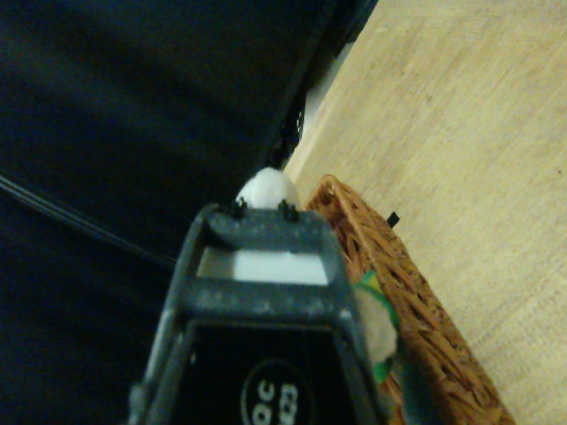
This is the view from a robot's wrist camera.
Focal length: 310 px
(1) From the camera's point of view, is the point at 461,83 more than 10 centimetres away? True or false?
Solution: true
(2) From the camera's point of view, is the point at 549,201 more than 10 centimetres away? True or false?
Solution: true
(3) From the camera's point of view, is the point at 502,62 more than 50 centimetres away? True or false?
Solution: false
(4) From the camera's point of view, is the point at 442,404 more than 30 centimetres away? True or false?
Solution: false
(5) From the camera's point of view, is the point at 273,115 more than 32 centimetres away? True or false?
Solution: true
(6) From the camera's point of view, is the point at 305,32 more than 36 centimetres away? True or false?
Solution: true
